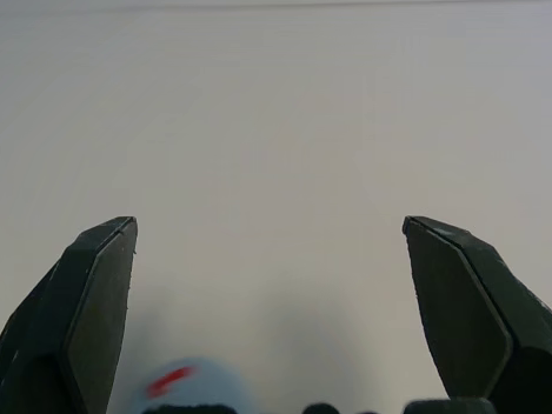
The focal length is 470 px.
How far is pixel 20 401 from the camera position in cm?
6.9

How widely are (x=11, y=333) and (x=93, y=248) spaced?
0.026 metres

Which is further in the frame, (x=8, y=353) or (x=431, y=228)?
(x=431, y=228)

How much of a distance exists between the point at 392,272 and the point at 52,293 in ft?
0.540

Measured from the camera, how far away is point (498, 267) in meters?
0.096

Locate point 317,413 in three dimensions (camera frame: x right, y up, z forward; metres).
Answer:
(0.005, -0.028, 0.064)

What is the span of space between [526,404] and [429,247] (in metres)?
0.041

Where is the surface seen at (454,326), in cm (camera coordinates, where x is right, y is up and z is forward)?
(3.7, -2.5, 9.9)

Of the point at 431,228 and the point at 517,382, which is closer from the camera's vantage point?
the point at 517,382

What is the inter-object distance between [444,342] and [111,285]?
75 mm

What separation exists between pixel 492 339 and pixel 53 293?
0.268 feet

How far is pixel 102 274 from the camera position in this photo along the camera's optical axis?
0.319 feet

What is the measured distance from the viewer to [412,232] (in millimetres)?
123

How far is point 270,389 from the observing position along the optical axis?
18.2 cm

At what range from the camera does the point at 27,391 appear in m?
0.071

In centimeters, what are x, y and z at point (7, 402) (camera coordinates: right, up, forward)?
(-4.0, -3.0, 6.6)

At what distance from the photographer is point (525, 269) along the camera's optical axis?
0.212 metres

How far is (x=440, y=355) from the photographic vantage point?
10.5 cm

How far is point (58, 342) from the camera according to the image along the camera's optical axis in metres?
0.076
